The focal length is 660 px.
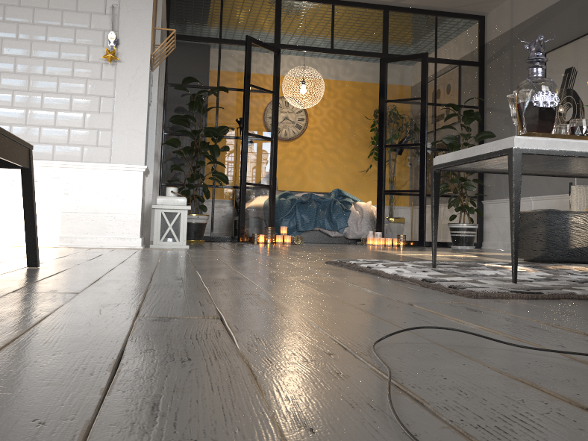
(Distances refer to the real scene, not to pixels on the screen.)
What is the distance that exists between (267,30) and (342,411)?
7.55m

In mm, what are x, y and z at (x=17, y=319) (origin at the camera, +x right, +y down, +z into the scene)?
(-482, 172, 1195)

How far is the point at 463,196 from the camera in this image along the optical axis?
8206 mm

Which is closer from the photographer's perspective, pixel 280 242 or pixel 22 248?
pixel 22 248

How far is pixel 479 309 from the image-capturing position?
5.02ft

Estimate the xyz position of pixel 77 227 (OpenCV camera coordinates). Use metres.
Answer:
(-1.51, 0.05, 4.72)

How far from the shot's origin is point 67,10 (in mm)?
4693

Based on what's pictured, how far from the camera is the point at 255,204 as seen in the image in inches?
294

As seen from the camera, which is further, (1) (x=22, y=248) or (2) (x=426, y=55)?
(2) (x=426, y=55)

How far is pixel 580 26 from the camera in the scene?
6238mm

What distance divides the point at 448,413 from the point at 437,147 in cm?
776

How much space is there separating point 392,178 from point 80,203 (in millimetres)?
4191

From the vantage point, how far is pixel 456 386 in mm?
757

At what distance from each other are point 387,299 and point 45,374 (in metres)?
1.09

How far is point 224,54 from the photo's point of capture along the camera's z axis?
7.69 meters

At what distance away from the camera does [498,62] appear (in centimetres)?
792

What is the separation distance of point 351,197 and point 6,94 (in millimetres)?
5073

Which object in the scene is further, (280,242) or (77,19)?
(280,242)

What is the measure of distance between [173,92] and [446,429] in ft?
24.1

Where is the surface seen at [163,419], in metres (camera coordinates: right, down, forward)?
(-0.11, 0.17, 0.60)

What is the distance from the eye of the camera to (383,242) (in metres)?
7.75

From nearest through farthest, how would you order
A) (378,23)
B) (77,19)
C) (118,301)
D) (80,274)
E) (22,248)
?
(118,301) → (80,274) → (22,248) → (77,19) → (378,23)

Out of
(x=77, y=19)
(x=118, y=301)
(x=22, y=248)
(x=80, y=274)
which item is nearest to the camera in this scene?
(x=118, y=301)
